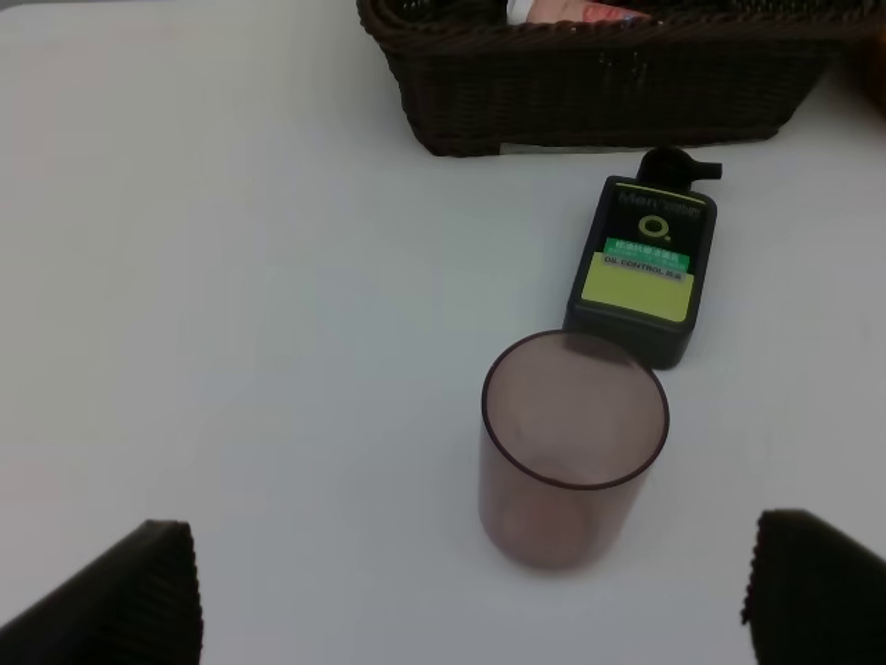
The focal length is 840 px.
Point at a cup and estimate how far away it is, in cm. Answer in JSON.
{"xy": [576, 416], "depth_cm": 36.3}
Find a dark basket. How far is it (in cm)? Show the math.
Position in the image: (706, 72)
Endpoints: (396, 78), (817, 78)
Size in pixels = 817 - 396 = 421 px
Real size ≈ 24.6 cm
Distance = focal length * real size / size in pixels = 840 * 24.6 / 421 = 49.1 cm
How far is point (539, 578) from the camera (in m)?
0.377
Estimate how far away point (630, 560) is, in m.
0.383
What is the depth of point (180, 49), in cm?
59.5
